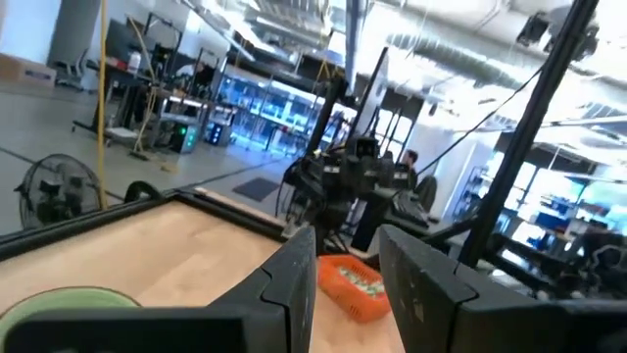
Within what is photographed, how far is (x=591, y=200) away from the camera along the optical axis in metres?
4.482

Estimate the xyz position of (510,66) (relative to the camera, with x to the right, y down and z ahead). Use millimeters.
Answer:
(2430, -1416, 3915)

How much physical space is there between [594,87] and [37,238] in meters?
5.329

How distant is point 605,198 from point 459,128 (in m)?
2.182

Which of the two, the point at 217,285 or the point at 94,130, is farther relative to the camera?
the point at 94,130

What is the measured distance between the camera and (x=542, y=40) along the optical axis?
11.838 feet

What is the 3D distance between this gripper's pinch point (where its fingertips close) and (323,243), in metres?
0.714

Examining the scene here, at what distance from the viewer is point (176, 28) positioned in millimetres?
4880

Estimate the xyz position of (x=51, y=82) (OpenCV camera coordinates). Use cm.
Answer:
(-411.4, -150.6, 487.0)

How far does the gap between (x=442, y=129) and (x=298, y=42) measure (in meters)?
2.761

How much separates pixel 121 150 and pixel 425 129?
4208 millimetres

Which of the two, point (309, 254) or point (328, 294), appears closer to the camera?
point (309, 254)

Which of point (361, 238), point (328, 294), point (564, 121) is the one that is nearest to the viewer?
point (328, 294)

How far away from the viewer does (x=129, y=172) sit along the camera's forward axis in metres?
3.378

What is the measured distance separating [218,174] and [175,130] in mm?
958

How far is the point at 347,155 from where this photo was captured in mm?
693

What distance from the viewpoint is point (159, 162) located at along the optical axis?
4.080 metres

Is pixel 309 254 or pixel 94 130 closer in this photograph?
pixel 309 254

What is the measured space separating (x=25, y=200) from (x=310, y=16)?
4220 millimetres

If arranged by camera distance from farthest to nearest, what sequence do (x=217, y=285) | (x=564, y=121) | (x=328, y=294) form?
(x=564, y=121)
(x=328, y=294)
(x=217, y=285)

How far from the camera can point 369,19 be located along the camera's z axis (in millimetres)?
4128

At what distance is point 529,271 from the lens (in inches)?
32.02

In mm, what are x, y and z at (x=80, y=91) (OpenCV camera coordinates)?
(-3797, -1421, 5058)

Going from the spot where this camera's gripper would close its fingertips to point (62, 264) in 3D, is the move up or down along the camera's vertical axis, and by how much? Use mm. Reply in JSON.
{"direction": "down", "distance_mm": 96}

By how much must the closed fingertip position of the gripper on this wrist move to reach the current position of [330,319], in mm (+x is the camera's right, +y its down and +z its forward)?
(15, 220, 433)

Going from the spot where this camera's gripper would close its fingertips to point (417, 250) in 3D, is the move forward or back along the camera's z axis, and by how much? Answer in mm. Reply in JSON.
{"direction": "back", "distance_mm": 26}

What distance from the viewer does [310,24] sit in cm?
484.9
